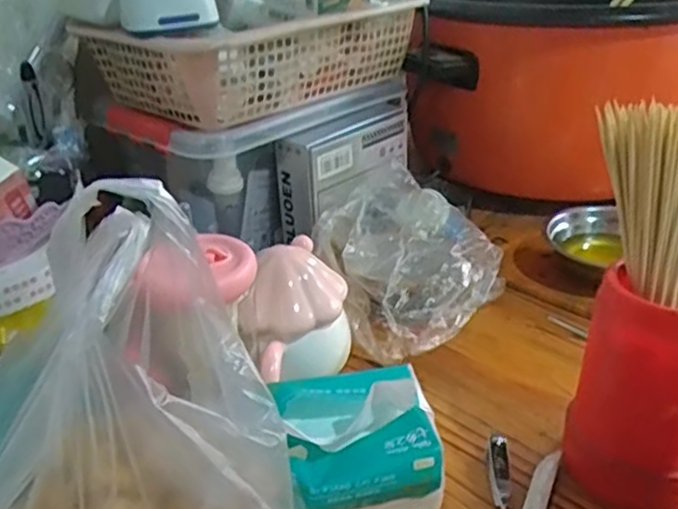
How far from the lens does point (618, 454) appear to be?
43.9cm

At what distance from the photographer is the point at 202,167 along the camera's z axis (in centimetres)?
66.3

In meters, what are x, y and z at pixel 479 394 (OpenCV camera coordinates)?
(0.115, 0.115, 0.558)

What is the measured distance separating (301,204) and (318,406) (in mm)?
293

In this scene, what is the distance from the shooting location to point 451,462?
1.607ft

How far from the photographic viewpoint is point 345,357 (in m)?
0.575

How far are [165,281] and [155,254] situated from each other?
0.061 feet

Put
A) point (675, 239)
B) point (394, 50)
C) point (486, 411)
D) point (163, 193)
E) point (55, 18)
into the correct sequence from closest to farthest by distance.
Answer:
1. point (163, 193)
2. point (675, 239)
3. point (486, 411)
4. point (55, 18)
5. point (394, 50)

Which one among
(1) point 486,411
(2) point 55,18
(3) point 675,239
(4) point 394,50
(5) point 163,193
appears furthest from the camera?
(4) point 394,50

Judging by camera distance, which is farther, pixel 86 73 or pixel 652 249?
pixel 86 73

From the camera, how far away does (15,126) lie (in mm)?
672

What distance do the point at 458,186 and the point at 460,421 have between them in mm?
436

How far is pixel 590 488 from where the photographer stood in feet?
1.514

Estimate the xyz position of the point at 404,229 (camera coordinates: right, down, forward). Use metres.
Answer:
(0.060, -0.023, 0.626)

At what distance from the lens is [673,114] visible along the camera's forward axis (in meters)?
0.390

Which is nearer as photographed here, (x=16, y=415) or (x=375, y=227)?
(x=16, y=415)

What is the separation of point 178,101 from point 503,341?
36.6cm

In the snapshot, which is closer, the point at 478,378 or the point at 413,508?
the point at 413,508

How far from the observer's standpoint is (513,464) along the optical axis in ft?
1.581

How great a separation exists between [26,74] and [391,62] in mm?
367

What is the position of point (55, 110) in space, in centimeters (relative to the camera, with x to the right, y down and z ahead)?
(-28.3, -14.3, 68.5)

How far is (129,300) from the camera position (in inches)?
15.68

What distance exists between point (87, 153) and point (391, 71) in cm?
33.6
